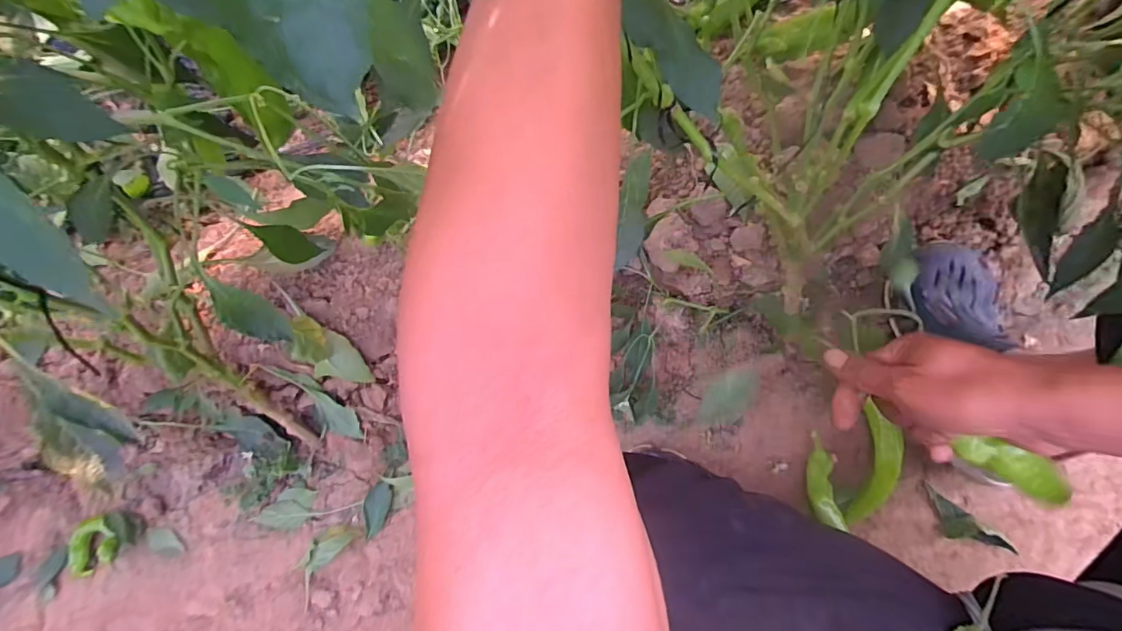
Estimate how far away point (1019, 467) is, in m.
0.361
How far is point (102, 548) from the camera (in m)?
0.735
